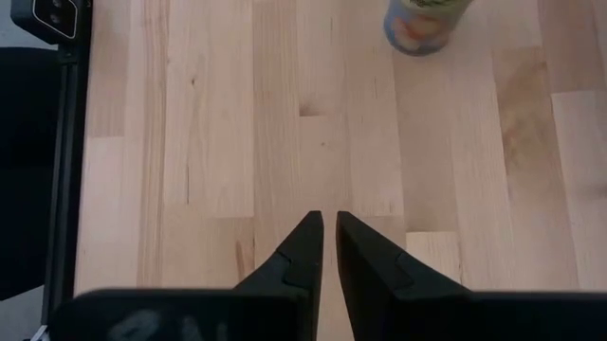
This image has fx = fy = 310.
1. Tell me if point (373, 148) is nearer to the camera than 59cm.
yep
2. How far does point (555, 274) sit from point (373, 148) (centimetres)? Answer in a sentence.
The distance is about 19.0cm.
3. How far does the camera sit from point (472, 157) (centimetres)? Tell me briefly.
Roughly 28.3cm from the viewpoint.
